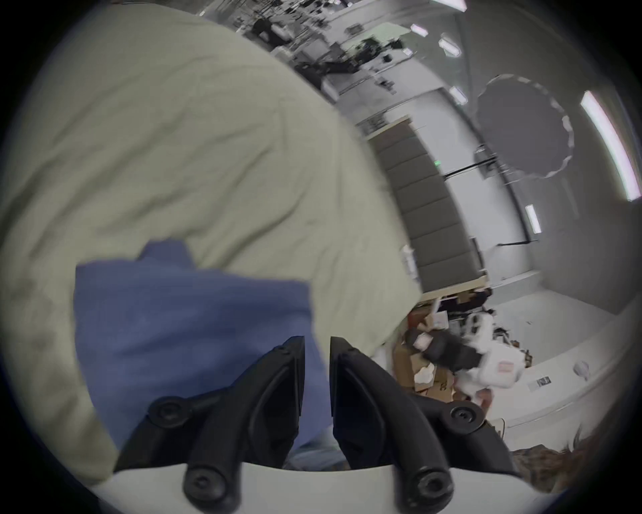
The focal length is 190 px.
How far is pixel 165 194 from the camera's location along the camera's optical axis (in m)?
0.138

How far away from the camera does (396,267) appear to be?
58.1cm

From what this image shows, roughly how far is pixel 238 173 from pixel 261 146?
0.093m

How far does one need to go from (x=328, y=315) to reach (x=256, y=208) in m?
0.175

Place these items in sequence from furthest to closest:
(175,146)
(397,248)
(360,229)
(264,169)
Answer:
(397,248)
(360,229)
(264,169)
(175,146)

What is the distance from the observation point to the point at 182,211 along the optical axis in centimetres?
15.1

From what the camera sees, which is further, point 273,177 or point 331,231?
point 331,231

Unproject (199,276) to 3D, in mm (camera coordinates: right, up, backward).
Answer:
(-106, -16, -144)

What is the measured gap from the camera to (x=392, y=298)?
1.565 ft

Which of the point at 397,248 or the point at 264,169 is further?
the point at 397,248

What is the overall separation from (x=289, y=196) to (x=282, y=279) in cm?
14.0

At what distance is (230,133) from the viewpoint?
0.747ft

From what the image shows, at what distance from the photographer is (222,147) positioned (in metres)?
0.210

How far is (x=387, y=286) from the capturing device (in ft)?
1.551

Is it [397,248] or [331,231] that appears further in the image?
[397,248]

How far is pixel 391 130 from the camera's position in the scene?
1091 millimetres

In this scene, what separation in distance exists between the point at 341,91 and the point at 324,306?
3.886m

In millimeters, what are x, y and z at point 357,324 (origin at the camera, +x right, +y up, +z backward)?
(64, -116, -315)

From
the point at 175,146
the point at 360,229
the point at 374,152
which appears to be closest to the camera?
the point at 175,146

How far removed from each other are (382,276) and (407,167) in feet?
3.012

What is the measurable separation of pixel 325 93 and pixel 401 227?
2.100 meters

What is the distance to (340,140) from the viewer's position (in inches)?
24.62

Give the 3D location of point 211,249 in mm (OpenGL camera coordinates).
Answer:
(-107, 8, -166)
